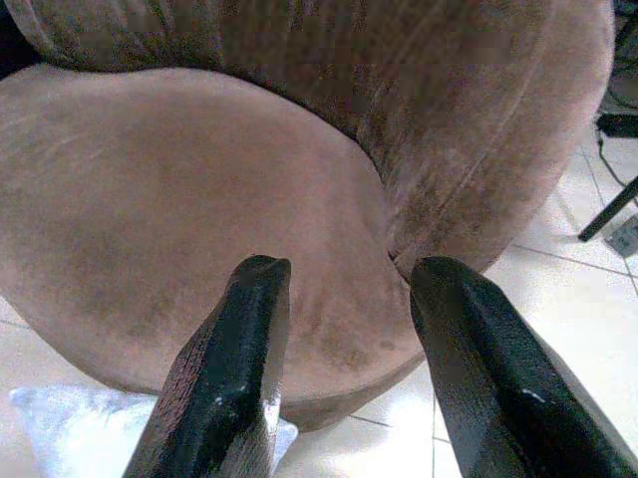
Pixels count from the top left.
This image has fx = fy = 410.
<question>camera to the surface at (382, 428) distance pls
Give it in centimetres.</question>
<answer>75.1 centimetres</answer>
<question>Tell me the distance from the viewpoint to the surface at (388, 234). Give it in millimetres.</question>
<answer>517 millimetres</answer>
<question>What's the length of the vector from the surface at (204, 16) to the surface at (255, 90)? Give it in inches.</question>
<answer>5.6 inches</answer>
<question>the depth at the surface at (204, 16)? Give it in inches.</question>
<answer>26.6 inches</answer>
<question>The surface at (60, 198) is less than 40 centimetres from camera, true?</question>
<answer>no</answer>
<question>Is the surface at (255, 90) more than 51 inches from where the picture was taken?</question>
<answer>no</answer>
